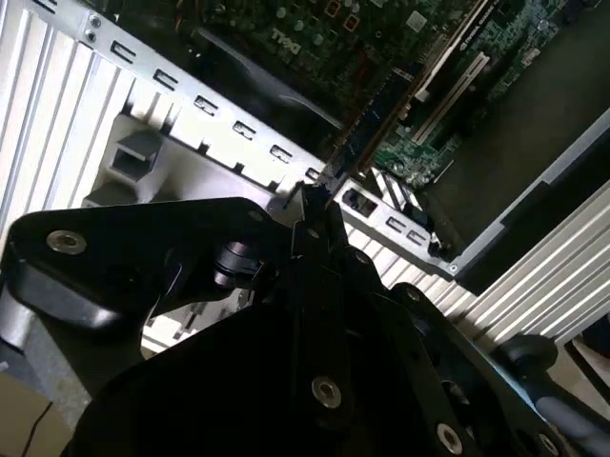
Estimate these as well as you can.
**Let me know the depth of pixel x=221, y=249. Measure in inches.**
4.0 inches

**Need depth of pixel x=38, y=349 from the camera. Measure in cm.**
6.6 centimeters

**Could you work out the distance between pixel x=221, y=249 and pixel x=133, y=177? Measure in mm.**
286 millimeters

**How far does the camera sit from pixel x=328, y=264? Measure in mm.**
106 millimeters

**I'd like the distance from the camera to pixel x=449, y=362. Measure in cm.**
9.6 centimeters

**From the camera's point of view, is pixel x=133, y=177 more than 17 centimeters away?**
yes

